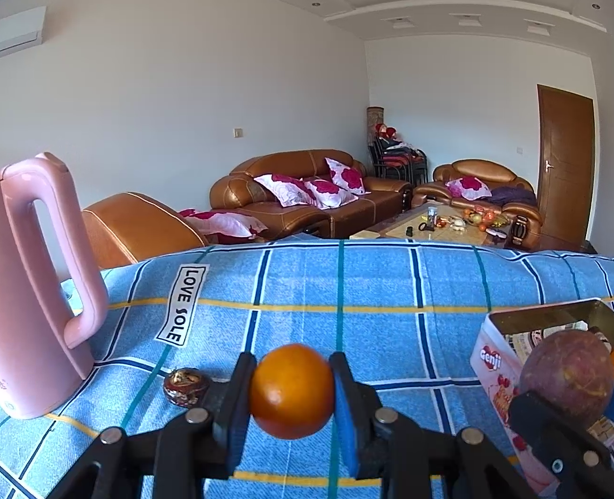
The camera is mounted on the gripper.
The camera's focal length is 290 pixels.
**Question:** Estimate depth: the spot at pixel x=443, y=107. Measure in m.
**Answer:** Looks like 3.49 m.

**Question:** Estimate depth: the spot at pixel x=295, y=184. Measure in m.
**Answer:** Looks like 2.25 m.

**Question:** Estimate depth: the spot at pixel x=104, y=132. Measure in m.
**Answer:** Looks like 1.59 m.

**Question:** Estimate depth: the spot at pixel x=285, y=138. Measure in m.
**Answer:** Looks like 2.96 m.

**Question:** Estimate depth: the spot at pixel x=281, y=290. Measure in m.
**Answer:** Looks like 0.28 m.

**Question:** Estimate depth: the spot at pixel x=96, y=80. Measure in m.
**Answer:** Looks like 1.41 m.

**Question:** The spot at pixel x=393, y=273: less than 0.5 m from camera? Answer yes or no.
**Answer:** Yes

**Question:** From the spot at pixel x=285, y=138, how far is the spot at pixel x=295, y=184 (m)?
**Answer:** I get 1.00 m.

